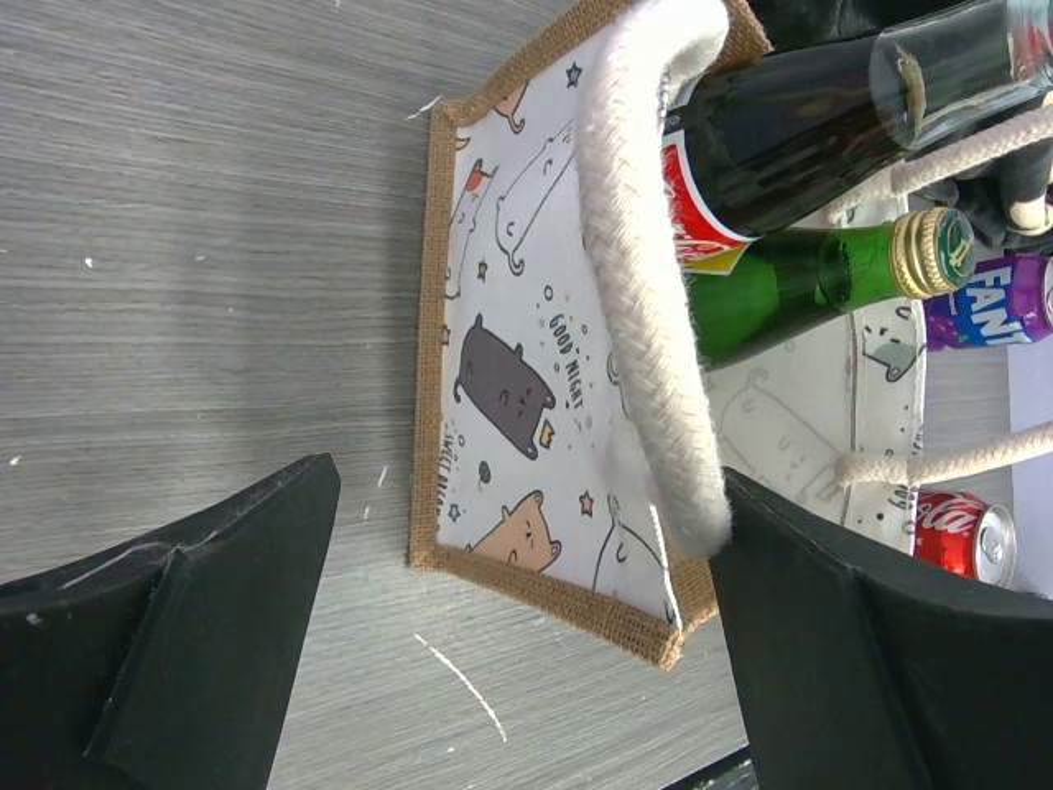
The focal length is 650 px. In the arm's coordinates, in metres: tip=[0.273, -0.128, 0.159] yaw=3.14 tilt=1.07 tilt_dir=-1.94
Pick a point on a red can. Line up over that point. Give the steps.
Red can: pixel (966, 535)
Spot straight below the gripper: (517, 471)
Error right in the image ≈ 0.339 m
Error up in the image ≈ -0.042 m
Image right, in the arm's axes = (cos(yaw), sin(yaw)) = (cos(3.14), sin(3.14)) = (-1.000, 0.002)
Image up, in the arm's axes = (-sin(yaw), cos(yaw)) = (-0.002, -1.000)
Move = error right × image right + error up × image up = 0.339 × (-1.000, 0.002) + (-0.042) × (-0.002, -1.000) = (-0.339, 0.043) m
Goal = tip + move = (0.273, -0.128) + (-0.339, 0.043) = (-0.066, -0.085) m
Length of the move = √((-0.339)² + 0.043²) = 0.342 m
Lined up already (within 0.02 m)? 0.342 ≥ 0.02, so no
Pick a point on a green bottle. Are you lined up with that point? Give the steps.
Green bottle: pixel (780, 287)
Spot straight below the gripper: (517, 471)
Error right in the image ≈ 0.127 m
Error up in the image ≈ 0.066 m
Image right, in the arm's axes = (cos(yaw), sin(yaw)) = (cos(3.14), sin(3.14)) = (-1.000, 0.002)
Image up, in the arm's axes = (-sin(yaw), cos(yaw)) = (-0.002, -1.000)
Move = error right × image right + error up × image up = 0.127 × (-1.000, 0.002) + 0.066 × (-0.002, -1.000) = (-0.127, -0.066) m
Goal = tip + move = (0.273, -0.128) + (-0.127, -0.066) = (0.146, -0.194) m
Length of the move = √((-0.127)² + (-0.066)²) = 0.143 m
Lined up (within 0.02 m)? 0.143 ≥ 0.02, so no
